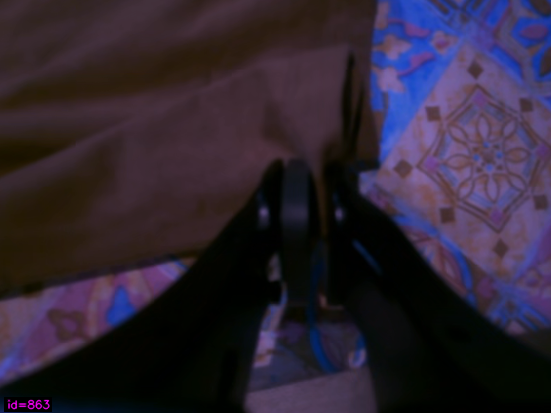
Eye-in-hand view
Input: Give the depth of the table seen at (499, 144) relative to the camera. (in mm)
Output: 166 mm
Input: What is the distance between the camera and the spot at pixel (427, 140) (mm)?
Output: 165 mm
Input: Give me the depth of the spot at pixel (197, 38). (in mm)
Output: 153 mm
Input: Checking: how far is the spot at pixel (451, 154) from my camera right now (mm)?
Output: 165 mm
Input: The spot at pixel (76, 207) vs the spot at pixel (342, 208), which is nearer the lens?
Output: The spot at pixel (342, 208)
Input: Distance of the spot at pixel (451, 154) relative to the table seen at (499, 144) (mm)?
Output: 28 mm
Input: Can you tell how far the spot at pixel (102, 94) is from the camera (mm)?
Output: 153 mm
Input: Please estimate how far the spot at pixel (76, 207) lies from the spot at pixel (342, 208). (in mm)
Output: 115 mm
